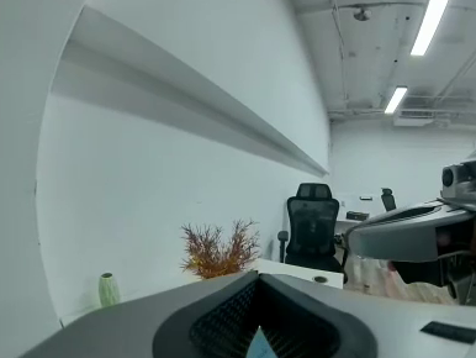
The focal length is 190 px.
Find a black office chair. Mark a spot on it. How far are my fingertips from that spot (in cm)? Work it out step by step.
Where the fingertips would meet: pixel (273, 263), depth ≈ 11.0 cm
Black office chair: pixel (311, 226), depth ≈ 169.3 cm
Ahead = object depth - fingertip depth = 169.3 - 11.0 = 158.3 cm
Right of the fingertips ≈ 47.1 cm
Down from the fingertips ≈ 40.7 cm
Straight-line distance = √(ahead² + right² + down²) = √(158.3² + 47.1² + 40.7²) = 170.1 cm
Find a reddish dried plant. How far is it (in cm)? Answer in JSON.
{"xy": [216, 249], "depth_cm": 46.0}
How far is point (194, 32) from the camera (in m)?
0.46
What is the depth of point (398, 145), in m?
4.15
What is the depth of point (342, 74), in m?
2.80
